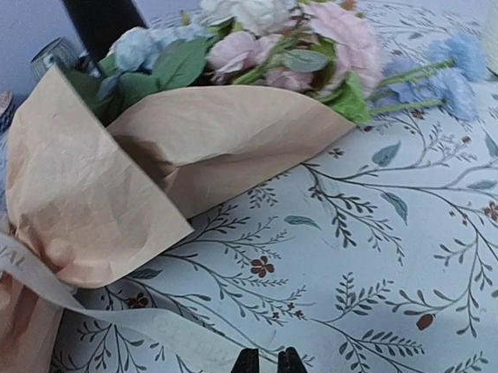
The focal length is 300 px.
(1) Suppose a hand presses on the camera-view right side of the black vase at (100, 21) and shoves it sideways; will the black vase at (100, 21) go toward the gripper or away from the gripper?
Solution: away from the gripper
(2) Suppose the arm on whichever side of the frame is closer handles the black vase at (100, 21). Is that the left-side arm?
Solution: yes
